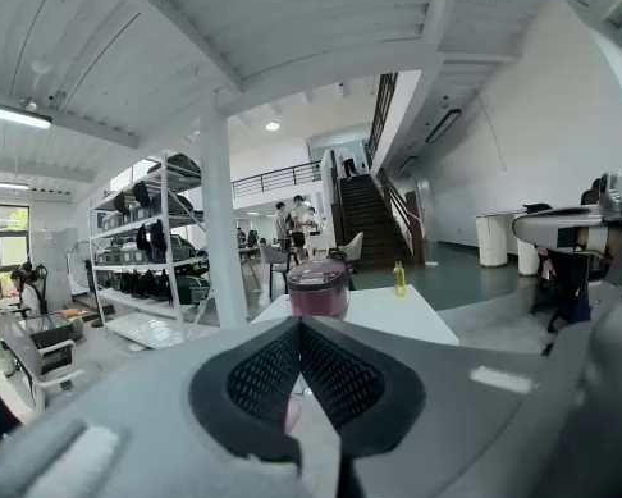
Seen from the camera, the white pillar at (219, 220) lies at a depth of 1.72 m.
Comparing the spot at pixel (268, 199) with the rice cooker at (318, 288), the object at greater depth is the spot at pixel (268, 199).
Going straight from the spot at pixel (460, 237) to the rice cooker at (318, 288) covers 4.41 m.
The camera is separated from the spot at pixel (403, 159) by 4.85 m.
Out of the spot at pixel (284, 265) and the spot at pixel (142, 181), closest to the camera is the spot at pixel (142, 181).
The actual distance between the white pillar at (219, 220) and the spot at pixel (154, 257) is close to 0.75 m.
